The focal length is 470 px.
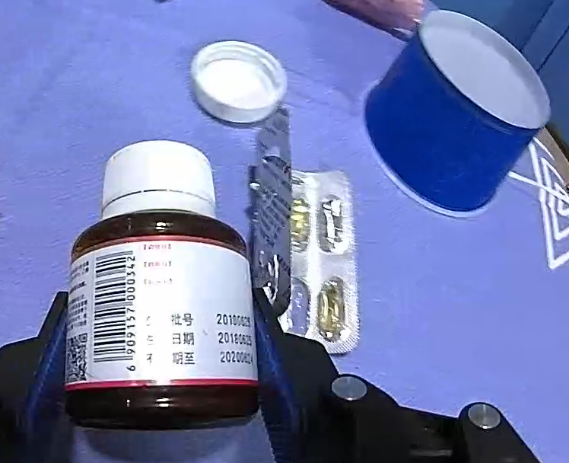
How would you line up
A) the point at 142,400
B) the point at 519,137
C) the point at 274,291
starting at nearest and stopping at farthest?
the point at 142,400 → the point at 274,291 → the point at 519,137

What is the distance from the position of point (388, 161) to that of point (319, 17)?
102mm

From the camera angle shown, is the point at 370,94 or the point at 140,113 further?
the point at 370,94

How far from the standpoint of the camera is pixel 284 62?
0.22 metres

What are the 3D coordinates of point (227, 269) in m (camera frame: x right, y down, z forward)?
(-0.012, 0.008, 0.099)

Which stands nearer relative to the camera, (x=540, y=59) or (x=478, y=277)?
(x=478, y=277)

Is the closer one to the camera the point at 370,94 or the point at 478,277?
the point at 478,277

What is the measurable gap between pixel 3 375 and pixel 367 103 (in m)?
0.19

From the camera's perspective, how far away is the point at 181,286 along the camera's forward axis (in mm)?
91

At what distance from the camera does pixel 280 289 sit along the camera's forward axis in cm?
14.3

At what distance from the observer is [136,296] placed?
8.7 cm

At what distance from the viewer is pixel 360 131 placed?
8.24 inches

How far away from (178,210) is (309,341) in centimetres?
4.0

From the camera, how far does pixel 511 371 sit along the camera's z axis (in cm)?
17.5

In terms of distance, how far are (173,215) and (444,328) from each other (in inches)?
4.90

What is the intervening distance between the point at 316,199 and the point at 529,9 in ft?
4.05

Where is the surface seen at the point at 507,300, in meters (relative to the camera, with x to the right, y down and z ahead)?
(0.100, 0.032, 0.190)

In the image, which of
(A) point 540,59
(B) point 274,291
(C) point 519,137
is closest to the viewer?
(B) point 274,291

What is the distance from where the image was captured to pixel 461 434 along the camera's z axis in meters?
0.08

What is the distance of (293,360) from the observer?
0.303 feet

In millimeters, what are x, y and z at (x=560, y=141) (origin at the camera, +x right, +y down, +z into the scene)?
(895, -245, 1279)

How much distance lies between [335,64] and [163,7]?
93mm

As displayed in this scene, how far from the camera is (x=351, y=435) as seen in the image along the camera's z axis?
2.90 inches
